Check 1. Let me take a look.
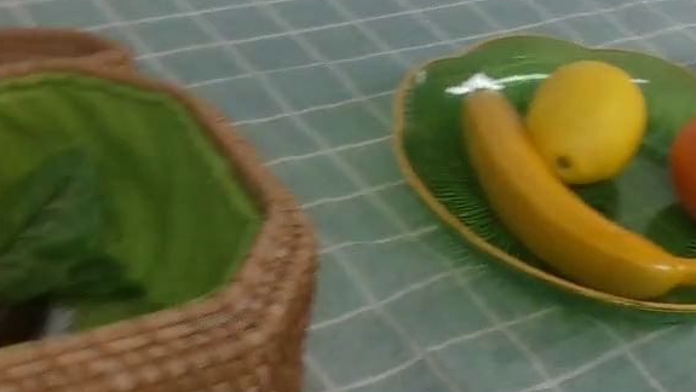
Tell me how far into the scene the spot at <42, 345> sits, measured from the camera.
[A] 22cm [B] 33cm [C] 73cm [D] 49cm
B
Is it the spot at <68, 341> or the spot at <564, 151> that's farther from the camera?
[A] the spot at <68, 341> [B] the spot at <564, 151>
B
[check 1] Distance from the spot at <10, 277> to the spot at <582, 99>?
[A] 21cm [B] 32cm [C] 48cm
B
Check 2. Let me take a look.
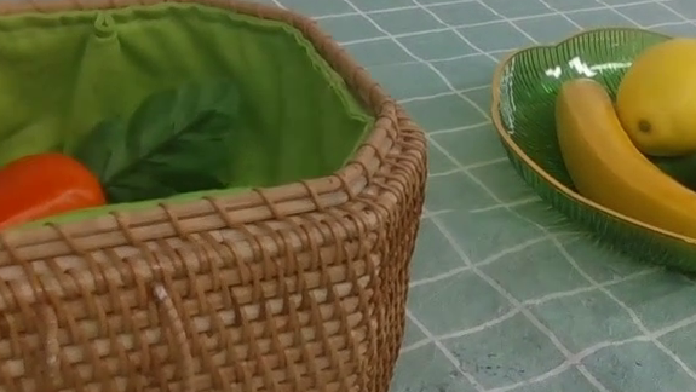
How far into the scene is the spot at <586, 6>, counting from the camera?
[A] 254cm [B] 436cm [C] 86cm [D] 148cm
C
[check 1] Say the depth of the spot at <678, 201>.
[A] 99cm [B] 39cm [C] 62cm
C
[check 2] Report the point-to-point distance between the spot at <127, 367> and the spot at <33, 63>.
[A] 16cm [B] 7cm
A
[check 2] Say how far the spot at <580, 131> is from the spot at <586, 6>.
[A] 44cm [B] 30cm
B
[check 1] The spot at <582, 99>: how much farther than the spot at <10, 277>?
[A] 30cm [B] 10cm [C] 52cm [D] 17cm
D
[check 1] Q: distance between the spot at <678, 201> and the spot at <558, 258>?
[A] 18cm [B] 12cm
B
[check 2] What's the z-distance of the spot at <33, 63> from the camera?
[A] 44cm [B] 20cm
A
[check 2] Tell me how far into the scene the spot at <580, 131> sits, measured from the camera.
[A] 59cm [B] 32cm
A
